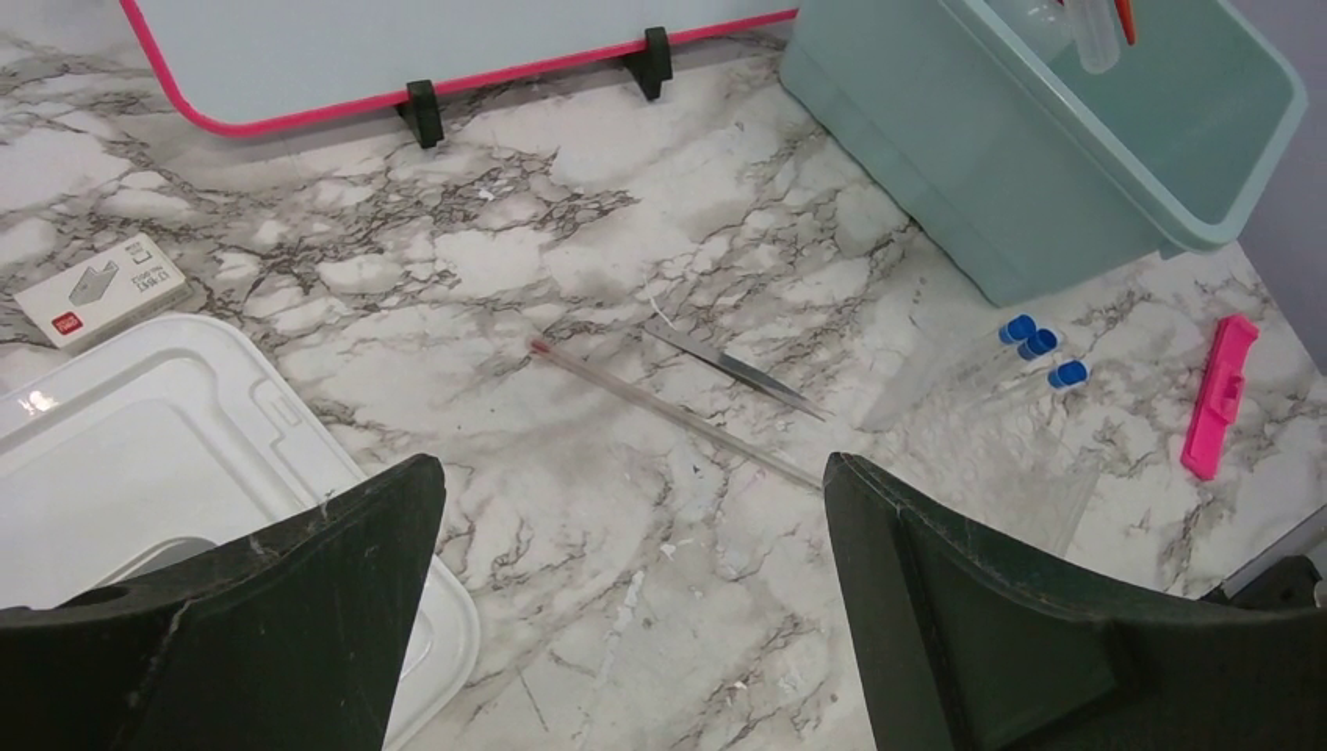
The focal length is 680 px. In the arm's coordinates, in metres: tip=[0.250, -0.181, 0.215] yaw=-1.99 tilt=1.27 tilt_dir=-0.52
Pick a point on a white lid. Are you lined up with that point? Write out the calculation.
White lid: at (168, 449)
Spot straight below the gripper: (520, 571)
Offset right in the picture ≈ -0.154 m
Offset up in the picture ≈ 0.043 m
Picture right, in the arm's axes = (cos(yaw), sin(yaw)) = (cos(-1.99), sin(-1.99)) = (-0.407, -0.913)
Picture up, in the arm's axes = (-sin(yaw), cos(yaw)) = (0.913, -0.407)
Move = offset right · picture right + offset up · picture up = -0.154 · (-0.407, -0.913) + 0.043 · (0.913, -0.407) = (0.102, 0.123) m
Target = tip + move = (0.250, -0.181) + (0.102, 0.123) = (0.352, -0.058) m
Distance to move = √(0.102² + 0.123²) = 0.160 m
Lined up (within 0.02 m)? 0.160 ≥ 0.02, so no
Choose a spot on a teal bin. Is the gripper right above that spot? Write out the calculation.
Teal bin: at (1061, 171)
Spot straight below the gripper: (520, 571)
Offset right in the picture ≈ 0.264 m
Offset up in the picture ≈ 0.210 m
Picture right, in the arm's axes = (cos(yaw), sin(yaw)) = (cos(-1.99), sin(-1.99)) = (-0.407, -0.913)
Picture up, in the arm's axes = (-sin(yaw), cos(yaw)) = (0.913, -0.407)
Move = offset right · picture right + offset up · picture up = 0.264 · (-0.407, -0.913) + 0.210 · (0.913, -0.407) = (0.084, -0.327) m
Target = tip + move = (0.250, -0.181) + (0.084, -0.327) = (0.334, -0.508) m
Distance to move = √(0.084² + (-0.327)²) = 0.338 m
Lined up (within 0.02 m)? 0.338 ≥ 0.02, so no
